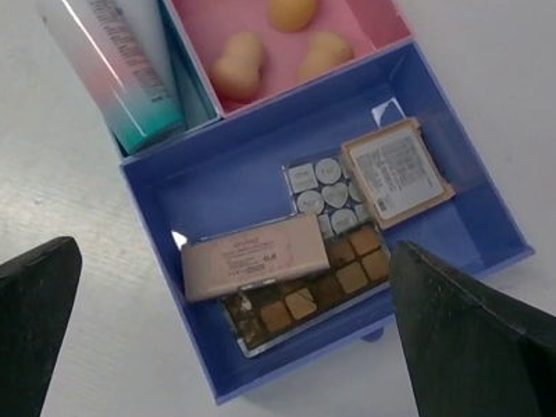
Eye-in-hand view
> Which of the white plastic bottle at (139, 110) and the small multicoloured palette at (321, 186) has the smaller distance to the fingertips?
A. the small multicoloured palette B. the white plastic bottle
B. the white plastic bottle
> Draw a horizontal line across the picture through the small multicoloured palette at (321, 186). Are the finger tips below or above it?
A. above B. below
B. below
